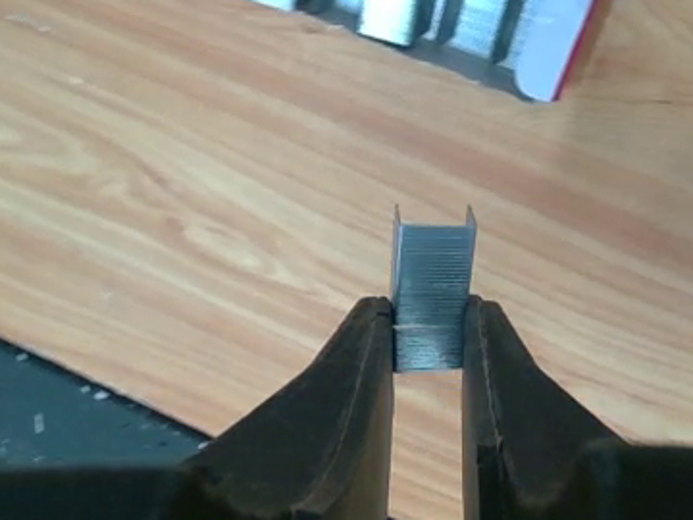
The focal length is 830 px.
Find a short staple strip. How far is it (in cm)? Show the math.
Position in the image: (432, 287)
Edge pixels: (427, 370), (435, 226)
Span in the image = √((435 - 427)² + (370 - 226)²) = 144 px
Actual span ≈ 2.4 cm
Distance = focal length · actual span / span in the image = 830 · 2.4 / 144 = 13.8 cm
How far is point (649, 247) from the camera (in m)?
0.193
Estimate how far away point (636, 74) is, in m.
0.177
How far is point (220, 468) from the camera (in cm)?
7.5
